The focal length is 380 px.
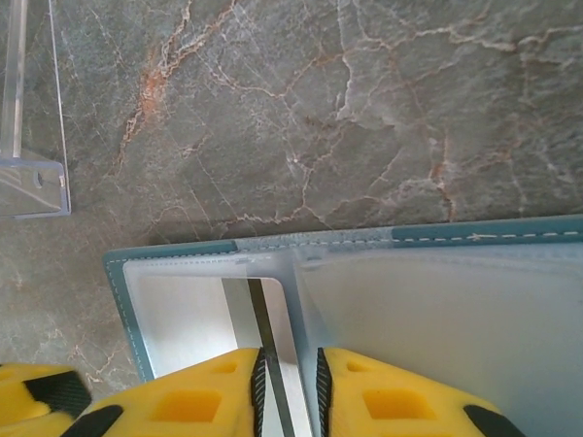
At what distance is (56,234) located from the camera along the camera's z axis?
6.54 inches

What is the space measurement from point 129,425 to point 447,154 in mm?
72

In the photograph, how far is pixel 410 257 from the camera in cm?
8.1

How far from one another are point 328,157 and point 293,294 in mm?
36

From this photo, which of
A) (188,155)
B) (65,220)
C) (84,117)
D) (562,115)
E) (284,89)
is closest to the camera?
(562,115)

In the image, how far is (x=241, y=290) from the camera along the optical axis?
10.6 cm

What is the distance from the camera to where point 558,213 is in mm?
66

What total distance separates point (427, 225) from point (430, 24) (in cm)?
3.8

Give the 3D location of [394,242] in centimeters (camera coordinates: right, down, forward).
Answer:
(2.2, 0.5, 8.3)

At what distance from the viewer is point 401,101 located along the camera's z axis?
7.5cm

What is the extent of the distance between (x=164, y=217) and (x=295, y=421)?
74 millimetres

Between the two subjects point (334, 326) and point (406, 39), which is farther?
point (334, 326)

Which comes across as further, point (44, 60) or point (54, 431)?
point (44, 60)

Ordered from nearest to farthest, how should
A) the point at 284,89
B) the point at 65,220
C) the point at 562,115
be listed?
the point at 562,115 → the point at 284,89 → the point at 65,220

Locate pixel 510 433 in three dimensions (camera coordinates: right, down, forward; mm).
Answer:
(32, 31, 55)

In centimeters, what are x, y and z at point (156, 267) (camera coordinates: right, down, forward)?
(-4.4, 1.6, 12.5)

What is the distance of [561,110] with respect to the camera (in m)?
0.062

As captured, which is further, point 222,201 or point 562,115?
point 222,201

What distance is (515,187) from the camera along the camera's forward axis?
6.9 centimetres

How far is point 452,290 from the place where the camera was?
0.254ft

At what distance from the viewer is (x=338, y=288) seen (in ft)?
0.299

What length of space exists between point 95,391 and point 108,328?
5.0 centimetres

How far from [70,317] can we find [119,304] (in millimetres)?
63
